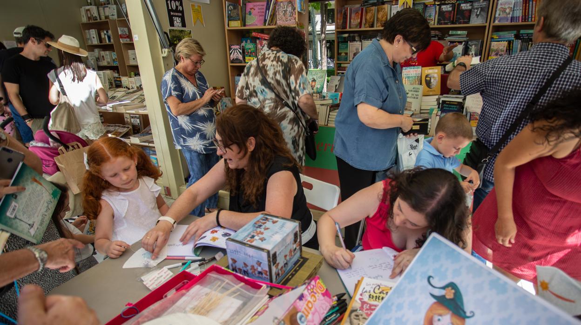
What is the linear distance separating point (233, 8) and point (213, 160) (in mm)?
1723

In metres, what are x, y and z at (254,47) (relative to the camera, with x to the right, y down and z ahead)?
(-0.40, -1.30, 3.38)

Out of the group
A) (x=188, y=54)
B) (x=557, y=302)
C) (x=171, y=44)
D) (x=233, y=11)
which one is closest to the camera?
(x=557, y=302)

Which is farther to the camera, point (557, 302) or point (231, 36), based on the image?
point (231, 36)

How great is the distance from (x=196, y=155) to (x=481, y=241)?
7.04 ft

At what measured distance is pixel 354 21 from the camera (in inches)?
158

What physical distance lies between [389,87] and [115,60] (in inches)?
223

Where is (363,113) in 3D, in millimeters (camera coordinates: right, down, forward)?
(407, -275, 1680)

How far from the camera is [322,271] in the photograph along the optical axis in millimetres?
1035

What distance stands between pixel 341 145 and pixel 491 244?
3.25ft

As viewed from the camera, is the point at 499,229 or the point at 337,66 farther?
the point at 337,66

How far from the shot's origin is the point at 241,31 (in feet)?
11.3

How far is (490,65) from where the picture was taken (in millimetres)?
1488

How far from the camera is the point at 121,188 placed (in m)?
1.55

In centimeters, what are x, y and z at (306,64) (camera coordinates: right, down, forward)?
(16, -103, 315)

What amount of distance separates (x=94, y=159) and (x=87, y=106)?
1.91 metres

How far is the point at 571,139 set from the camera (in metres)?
0.97

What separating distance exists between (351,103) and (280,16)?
1722 millimetres

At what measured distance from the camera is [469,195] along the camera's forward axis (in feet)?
5.37

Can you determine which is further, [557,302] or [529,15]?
[529,15]

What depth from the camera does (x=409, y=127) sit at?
1.77 meters

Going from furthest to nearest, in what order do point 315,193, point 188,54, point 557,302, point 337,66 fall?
point 337,66 > point 188,54 > point 315,193 > point 557,302

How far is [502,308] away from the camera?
0.54 metres
